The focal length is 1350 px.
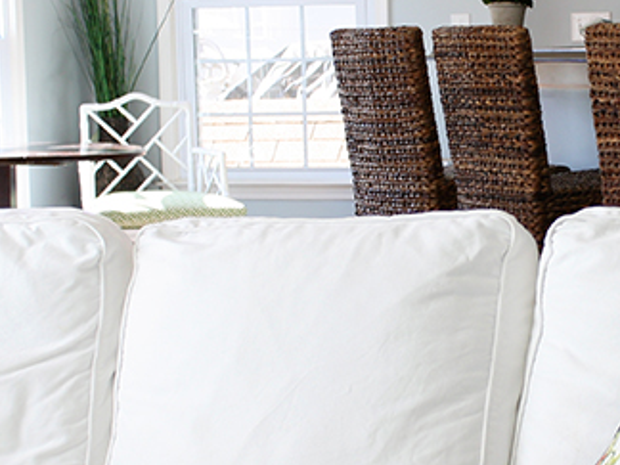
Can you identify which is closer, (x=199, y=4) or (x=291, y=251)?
(x=291, y=251)

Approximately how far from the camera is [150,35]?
669 centimetres

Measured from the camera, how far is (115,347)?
200 centimetres

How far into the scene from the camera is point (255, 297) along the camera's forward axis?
1.91 meters

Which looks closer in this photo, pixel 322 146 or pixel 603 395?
pixel 603 395

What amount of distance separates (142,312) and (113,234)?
0.15 meters

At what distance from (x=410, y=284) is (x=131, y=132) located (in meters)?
4.57

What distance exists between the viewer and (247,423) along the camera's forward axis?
6.07 feet

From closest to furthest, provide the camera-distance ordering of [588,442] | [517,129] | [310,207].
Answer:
[588,442] < [517,129] < [310,207]

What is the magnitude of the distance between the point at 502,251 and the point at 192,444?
1.64ft

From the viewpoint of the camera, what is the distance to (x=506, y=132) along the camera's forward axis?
3.67 m

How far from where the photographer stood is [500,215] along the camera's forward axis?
195 cm

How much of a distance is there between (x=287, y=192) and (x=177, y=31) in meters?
0.97

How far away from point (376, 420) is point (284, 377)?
5.5 inches

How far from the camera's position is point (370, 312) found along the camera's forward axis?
6.08ft

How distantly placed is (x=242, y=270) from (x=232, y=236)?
8 cm

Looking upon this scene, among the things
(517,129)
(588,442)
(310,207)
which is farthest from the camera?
(310,207)

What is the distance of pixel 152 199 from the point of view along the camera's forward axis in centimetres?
534

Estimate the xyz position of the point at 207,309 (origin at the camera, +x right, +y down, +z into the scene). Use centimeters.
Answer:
(-14, 11, 192)

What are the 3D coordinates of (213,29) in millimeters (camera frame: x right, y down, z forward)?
(-474, -999, 6671)

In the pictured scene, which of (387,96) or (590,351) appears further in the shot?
(387,96)

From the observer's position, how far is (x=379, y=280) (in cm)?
187

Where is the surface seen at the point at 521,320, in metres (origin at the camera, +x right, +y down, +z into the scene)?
(0.29, 0.12, 1.86)
